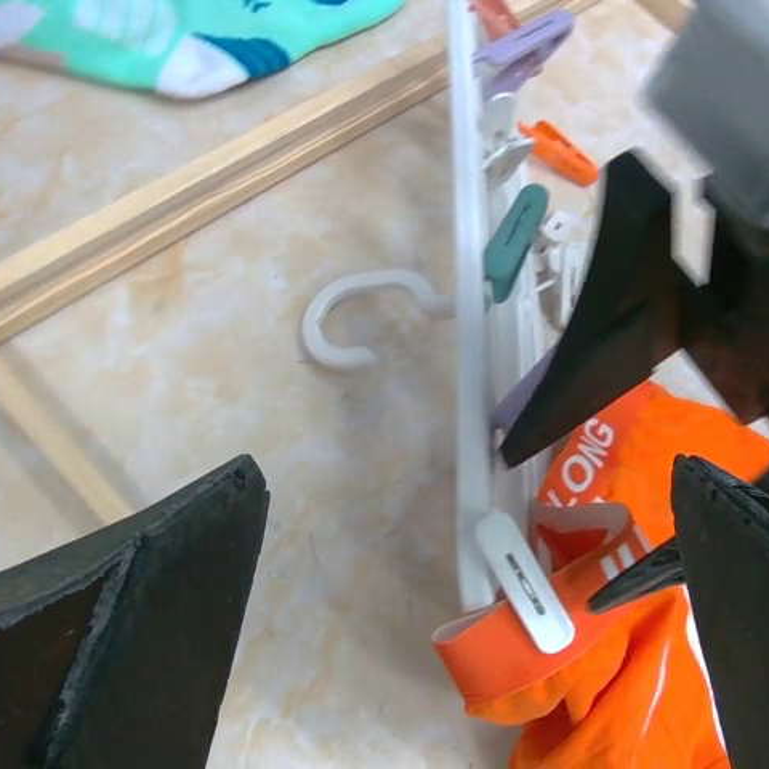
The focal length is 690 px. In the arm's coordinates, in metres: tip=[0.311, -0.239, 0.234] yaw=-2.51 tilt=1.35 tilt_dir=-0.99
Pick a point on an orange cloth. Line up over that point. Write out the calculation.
Orange cloth: at (609, 700)
Where the gripper would land: (370, 623)
Error right in the picture ≈ 0.091 m
Error up in the picture ≈ -0.038 m
Picture right, in the arm's axes = (cos(yaw), sin(yaw)) = (cos(-2.51), sin(-2.51)) = (-0.807, -0.590)
Picture up, in the arm's axes = (-sin(yaw), cos(yaw)) = (0.590, -0.807)
Move = error right * picture right + error up * picture up = 0.091 * (-0.807, -0.590) + (-0.038) * (0.590, -0.807) = (-0.096, -0.023) m
Target = tip + move = (0.311, -0.239) + (-0.096, -0.023) = (0.215, -0.262) m
Distance to move = sqrt((-0.096)^2 + (-0.023)^2) = 0.099 m
Already lined up (within 0.02 m)? 0.099 >= 0.02, so no
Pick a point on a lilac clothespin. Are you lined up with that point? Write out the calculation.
Lilac clothespin: at (519, 52)
Where the gripper would land: (370, 623)
Error right in the picture ≈ 0.048 m
Error up in the picture ≈ 0.274 m
Picture right, in the arm's axes = (cos(yaw), sin(yaw)) = (cos(-2.51), sin(-2.51)) = (-0.807, -0.590)
Picture up, in the arm's axes = (-sin(yaw), cos(yaw)) = (0.590, -0.807)
Move = error right * picture right + error up * picture up = 0.048 * (-0.807, -0.590) + 0.274 * (0.590, -0.807) = (0.123, -0.249) m
Target = tip + move = (0.311, -0.239) + (0.123, -0.249) = (0.434, -0.488) m
Distance to move = sqrt(0.123^2 + (-0.249)^2) = 0.278 m
Lined up (within 0.02 m)? 0.278 >= 0.02, so no
